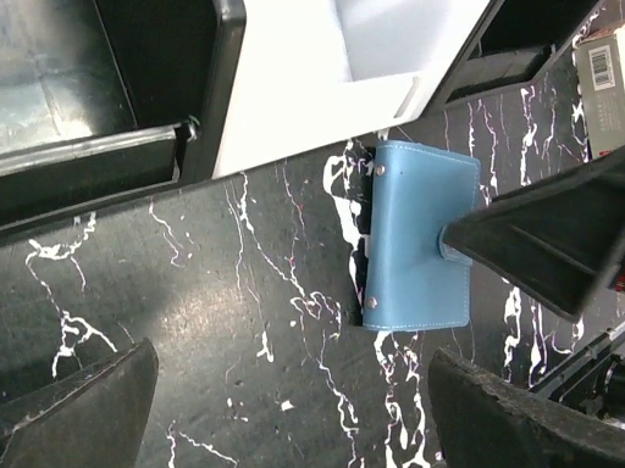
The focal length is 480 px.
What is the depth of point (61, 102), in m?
0.172
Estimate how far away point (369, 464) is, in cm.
28.9
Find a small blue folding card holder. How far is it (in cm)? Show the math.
Pixel: (427, 185)
Endpoints: (415, 330), (428, 147)
Size in pixels = √((428 − 415)² + (330 − 147)²) = 183 px
True size ≈ 10.3 cm
Depth = focal length × true size / size in pixels = 480 × 10.3 / 183 = 27.0 cm
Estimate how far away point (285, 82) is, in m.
0.229
